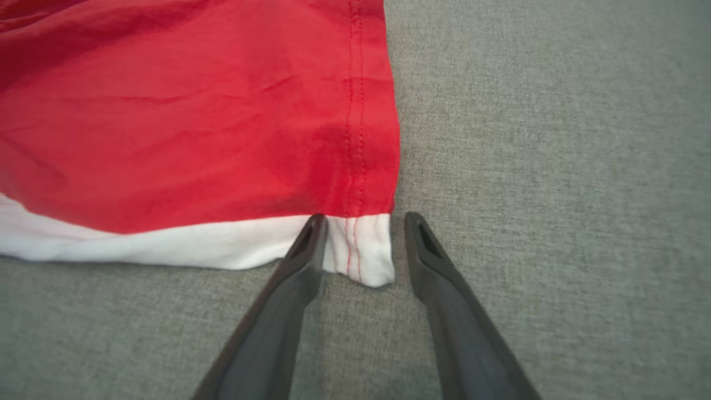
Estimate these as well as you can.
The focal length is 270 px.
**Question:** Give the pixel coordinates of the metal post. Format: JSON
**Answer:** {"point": null}

**Question:** Give a pixel on a red cloth, and its distance along the optical axis in inches. Format: JSON
**Answer:** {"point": [194, 111], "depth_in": 5.0}

